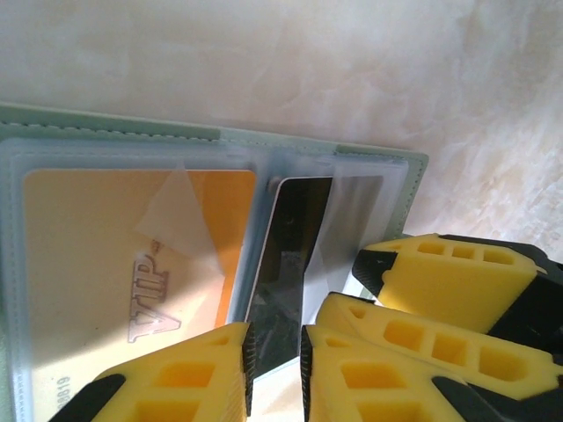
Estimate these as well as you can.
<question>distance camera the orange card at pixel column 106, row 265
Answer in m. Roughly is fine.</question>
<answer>about 0.08 m</answer>
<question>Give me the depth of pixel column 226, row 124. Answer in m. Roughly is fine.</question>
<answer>about 0.09 m</answer>
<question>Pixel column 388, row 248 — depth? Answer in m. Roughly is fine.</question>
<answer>about 0.14 m</answer>
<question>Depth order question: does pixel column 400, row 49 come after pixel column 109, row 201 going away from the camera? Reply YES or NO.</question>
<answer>YES</answer>
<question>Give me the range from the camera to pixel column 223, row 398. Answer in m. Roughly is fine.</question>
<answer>about 0.06 m</answer>
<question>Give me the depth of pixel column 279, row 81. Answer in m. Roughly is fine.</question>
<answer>about 0.10 m</answer>
